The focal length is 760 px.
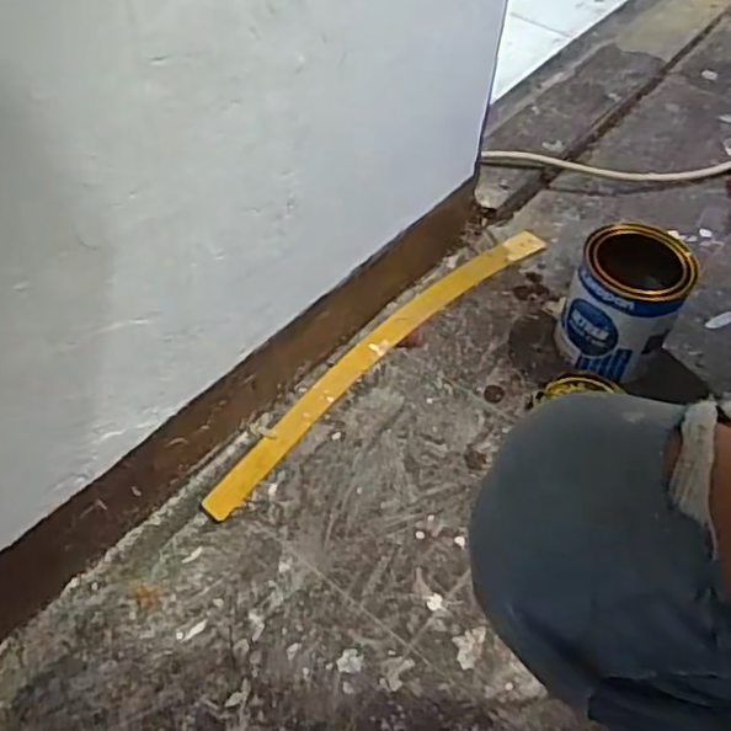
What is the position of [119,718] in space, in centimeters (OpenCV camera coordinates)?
(-18.2, 26.2, 56.4)

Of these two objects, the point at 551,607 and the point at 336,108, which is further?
the point at 336,108

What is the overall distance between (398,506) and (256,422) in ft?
0.526

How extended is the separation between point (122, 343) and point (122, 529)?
0.654 feet

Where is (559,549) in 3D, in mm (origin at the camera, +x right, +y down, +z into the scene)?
(78, 74, 306)

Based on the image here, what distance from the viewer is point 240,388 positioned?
2.279 feet

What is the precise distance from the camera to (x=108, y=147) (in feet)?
1.426

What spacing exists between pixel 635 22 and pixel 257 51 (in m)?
1.005

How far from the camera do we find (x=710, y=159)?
1059 mm

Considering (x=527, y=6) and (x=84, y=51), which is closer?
(x=84, y=51)

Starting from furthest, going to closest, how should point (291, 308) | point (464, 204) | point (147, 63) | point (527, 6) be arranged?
point (527, 6)
point (464, 204)
point (291, 308)
point (147, 63)

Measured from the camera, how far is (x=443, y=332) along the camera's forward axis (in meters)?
0.831

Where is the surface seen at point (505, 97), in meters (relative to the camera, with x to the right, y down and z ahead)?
(0.210, -0.402, 1.141)

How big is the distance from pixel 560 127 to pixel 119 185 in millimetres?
778

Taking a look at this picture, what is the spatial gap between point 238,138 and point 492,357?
0.400m

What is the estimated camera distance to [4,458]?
1.638ft

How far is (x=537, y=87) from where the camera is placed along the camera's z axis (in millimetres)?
1149

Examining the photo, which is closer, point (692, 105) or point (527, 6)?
point (692, 105)

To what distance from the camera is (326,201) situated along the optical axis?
25.29 inches

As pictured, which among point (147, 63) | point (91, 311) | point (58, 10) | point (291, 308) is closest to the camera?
point (58, 10)

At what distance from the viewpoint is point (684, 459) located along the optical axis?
298 mm

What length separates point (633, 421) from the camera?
1.031 feet

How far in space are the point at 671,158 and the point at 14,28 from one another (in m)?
0.931
